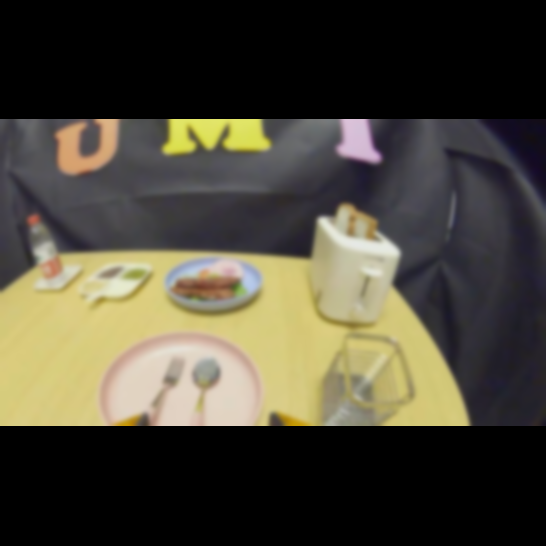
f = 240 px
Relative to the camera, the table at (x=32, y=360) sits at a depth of 21 cm.
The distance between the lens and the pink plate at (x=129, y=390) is 21 cm.
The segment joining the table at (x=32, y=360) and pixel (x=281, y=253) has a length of 76 cm.
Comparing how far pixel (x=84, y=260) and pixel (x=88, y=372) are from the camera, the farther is pixel (x=84, y=260).
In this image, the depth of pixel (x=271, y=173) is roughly 70 cm.
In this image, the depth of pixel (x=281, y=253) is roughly 81 cm.
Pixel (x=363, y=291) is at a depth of 38 cm.
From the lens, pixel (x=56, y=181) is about 58 cm away.
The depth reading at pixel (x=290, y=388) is 27 cm.
